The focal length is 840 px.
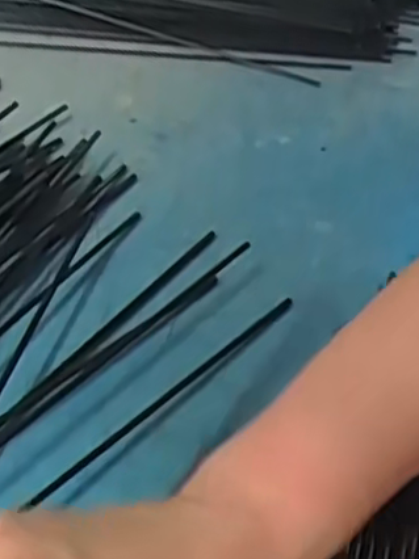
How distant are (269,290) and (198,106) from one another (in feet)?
0.581

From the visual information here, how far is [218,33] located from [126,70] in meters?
0.085

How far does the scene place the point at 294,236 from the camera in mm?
523

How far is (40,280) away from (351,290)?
7.19 inches

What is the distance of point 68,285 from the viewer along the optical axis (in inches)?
18.64

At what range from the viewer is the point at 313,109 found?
0.617m

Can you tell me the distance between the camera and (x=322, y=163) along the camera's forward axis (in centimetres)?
58.2

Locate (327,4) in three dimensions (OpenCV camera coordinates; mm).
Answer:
(97, -225, 699)

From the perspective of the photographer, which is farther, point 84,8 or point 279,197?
point 84,8

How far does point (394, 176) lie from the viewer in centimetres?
57.4

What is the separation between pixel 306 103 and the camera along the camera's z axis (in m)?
0.625

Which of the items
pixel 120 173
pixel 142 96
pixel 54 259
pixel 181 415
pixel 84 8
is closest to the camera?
pixel 181 415

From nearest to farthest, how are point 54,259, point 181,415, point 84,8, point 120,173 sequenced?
point 181,415 < point 54,259 < point 120,173 < point 84,8

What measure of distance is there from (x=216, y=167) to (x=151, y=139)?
5.2cm

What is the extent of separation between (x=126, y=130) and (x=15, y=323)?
0.196 meters

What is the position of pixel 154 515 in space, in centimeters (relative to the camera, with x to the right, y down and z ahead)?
(-1.8, 7.6, 26.6)

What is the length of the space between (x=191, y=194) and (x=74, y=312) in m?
0.124

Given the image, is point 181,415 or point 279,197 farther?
point 279,197

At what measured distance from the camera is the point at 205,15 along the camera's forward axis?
2.246 feet

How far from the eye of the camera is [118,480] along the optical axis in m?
0.384

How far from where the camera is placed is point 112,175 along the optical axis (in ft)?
1.789

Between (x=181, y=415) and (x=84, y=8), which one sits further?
(x=84, y=8)

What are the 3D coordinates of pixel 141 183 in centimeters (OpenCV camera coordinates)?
(-4.4, -6.2, 54.2)
